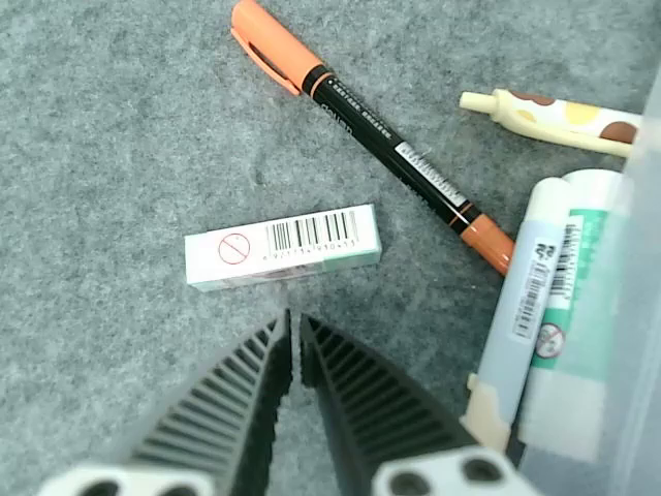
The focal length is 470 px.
**Question:** How much distance separates the camera from the spot at pixel (x=174, y=154)?
(A) 16.7 centimeters
(B) 9.3 centimeters
**Answer:** (A)

**Question:** Between the spot at pixel (x=296, y=213) and the spot at pixel (x=483, y=50), how far is it?
(A) 6.2 centimeters
(B) 4.2 centimeters
(C) 9.1 centimeters
**Answer:** (C)

**Question:** what is distance of the spot at pixel (x=311, y=260) to the camera
(A) 14.0 centimeters
(B) 9.9 centimeters
**Answer:** (A)

**Question:** What's the depth of the spot at pixel (x=351, y=59) in this frame?
(A) 25.3 centimeters
(B) 8.0 centimeters
(C) 17.2 centimeters
(D) 11.7 centimeters
**Answer:** (C)

**Question:** If you measured straight from the spot at pixel (x=174, y=154) to the spot at pixel (x=351, y=59) with a ruler, what would you get?
(A) 1.8 centimeters
(B) 3.7 centimeters
(C) 7.3 centimeters
**Answer:** (C)

**Question:** Give the 3D distance separating the spot at pixel (x=413, y=312) and the spot at pixel (x=311, y=260).
(A) 3.8 centimeters
(B) 2.1 centimeters
(C) 6.9 centimeters
**Answer:** (A)

**Question:** If I'm looking through this camera, how far away is the spot at pixel (x=413, y=312)?
(A) 25.2 centimeters
(B) 8.9 centimeters
(C) 15.0 centimeters
**Answer:** (C)

